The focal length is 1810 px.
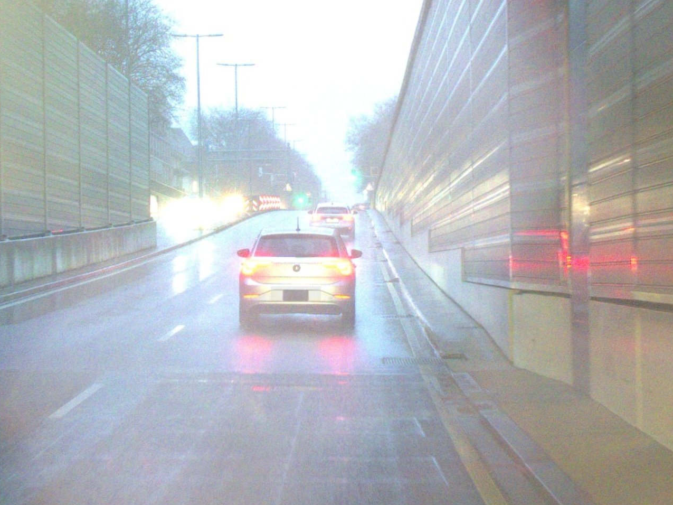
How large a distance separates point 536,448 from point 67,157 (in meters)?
28.8

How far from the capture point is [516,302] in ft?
65.4

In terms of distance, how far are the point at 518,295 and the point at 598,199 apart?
3951 millimetres

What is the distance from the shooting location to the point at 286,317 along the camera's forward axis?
998 inches

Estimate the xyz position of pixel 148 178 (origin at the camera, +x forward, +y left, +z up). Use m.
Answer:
(54.78, 5.71, 2.22)

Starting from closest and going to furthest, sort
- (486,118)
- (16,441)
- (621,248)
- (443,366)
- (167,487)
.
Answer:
1. (167,487)
2. (16,441)
3. (621,248)
4. (443,366)
5. (486,118)

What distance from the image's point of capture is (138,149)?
52.3m

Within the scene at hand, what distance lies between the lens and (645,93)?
43.3 ft

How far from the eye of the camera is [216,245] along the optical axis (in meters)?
25.2

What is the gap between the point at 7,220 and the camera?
33.5 metres

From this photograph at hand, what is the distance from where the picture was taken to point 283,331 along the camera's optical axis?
2518 centimetres

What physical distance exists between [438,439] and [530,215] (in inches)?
244

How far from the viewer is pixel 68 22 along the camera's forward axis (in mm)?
40449

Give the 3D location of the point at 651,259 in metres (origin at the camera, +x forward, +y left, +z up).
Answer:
(12.99, -2.25, -0.05)

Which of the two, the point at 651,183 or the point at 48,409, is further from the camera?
the point at 48,409

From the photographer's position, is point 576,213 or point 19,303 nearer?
point 576,213

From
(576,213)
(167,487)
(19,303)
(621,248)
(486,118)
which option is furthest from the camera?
(19,303)

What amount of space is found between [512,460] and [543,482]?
52.1 inches

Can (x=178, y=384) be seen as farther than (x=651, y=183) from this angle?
Yes

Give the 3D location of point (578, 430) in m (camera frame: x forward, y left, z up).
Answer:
(13.43, -1.79, -1.31)

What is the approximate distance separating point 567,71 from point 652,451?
19.2ft

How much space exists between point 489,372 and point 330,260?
22.1 feet

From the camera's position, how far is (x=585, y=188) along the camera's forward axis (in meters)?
16.6
